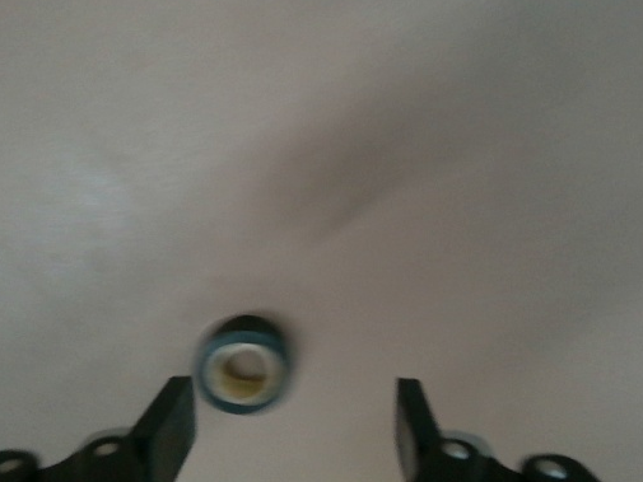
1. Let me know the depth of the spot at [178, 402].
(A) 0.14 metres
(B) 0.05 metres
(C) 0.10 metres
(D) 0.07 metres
(A)
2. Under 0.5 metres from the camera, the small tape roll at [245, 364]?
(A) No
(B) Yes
(B)
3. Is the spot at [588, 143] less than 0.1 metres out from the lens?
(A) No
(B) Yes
(A)
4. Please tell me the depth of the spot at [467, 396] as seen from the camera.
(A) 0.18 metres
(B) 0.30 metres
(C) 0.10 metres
(B)
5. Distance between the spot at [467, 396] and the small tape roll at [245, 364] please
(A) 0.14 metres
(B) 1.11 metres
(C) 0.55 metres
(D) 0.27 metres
(A)
